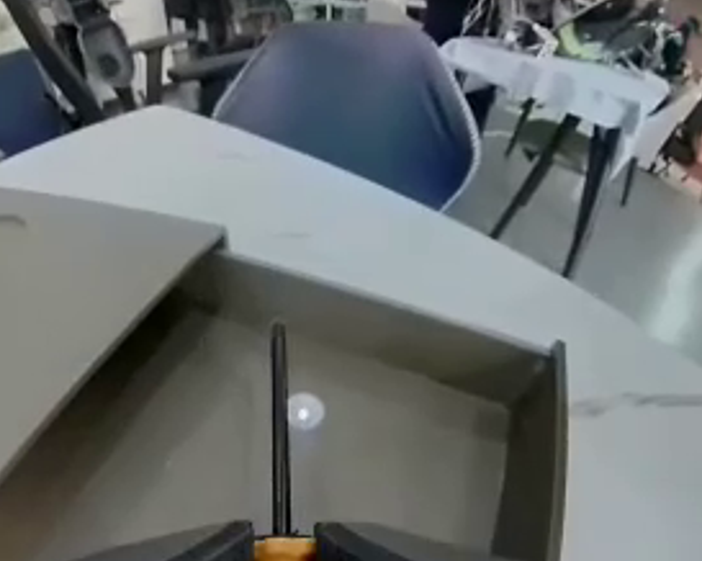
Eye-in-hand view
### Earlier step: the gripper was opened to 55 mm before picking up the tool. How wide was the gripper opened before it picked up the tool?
55 mm

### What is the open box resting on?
The open box is on the white table.

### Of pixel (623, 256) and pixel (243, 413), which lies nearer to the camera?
Between pixel (623, 256) and pixel (243, 413), the one closer to the camera is pixel (243, 413).

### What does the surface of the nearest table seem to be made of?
Marble or a marble-look material

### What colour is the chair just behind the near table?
Dark blue

